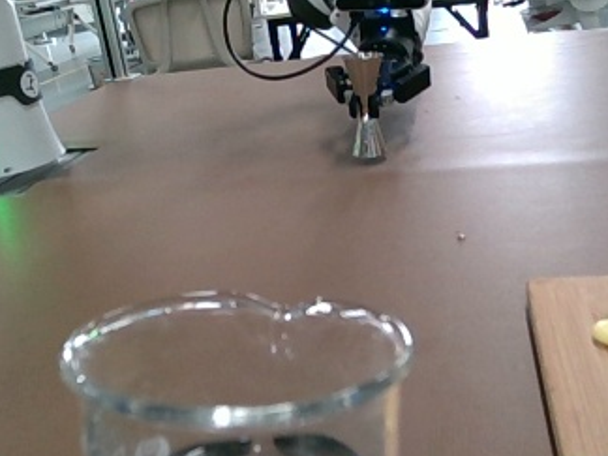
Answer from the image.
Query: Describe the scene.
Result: A clear glass container with a pouring lip stands in the foreground on a brown table, with part of a wooden board at the right. Across the table, a dark robotic gripper has a shiny double-cone metal piece, and a white robot part stands at the left. Behind the table are a chair and other furniture in a bright room.
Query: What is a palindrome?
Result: A palindrome is a word or phrase that reads the same forwards and backwards, such as "level".
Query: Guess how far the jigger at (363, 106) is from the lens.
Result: It's 83.9 cm away.
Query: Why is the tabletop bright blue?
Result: The tabletop isn't blue; it's brown.
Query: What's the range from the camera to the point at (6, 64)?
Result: Somewhere near 94.9 cm.
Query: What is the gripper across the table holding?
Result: A metal double-cone jigger.
